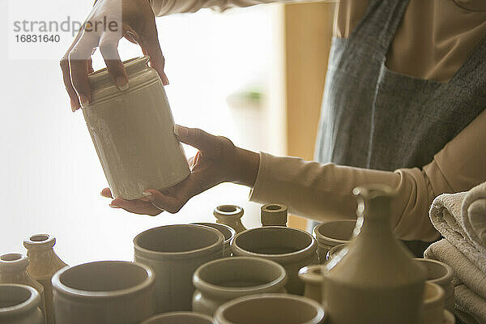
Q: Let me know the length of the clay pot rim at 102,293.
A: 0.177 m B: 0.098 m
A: B: 0.098 m
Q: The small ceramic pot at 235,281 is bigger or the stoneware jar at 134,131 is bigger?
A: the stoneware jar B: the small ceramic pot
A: A: the stoneware jar
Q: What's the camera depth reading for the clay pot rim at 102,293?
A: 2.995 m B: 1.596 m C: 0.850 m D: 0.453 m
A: C: 0.850 m
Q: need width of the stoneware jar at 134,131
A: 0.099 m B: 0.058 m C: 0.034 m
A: A: 0.099 m
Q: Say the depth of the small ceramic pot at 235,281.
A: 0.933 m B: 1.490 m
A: A: 0.933 m
